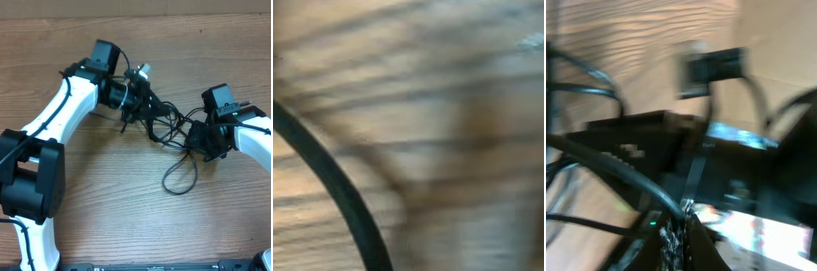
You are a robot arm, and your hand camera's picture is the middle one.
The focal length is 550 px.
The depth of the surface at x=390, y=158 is 0.113 metres.
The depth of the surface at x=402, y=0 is 0.104 metres.
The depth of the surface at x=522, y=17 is 0.098 metres.
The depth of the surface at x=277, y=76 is 0.117 metres.
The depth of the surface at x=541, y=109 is 0.101 metres.
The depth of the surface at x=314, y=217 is 0.123 metres.
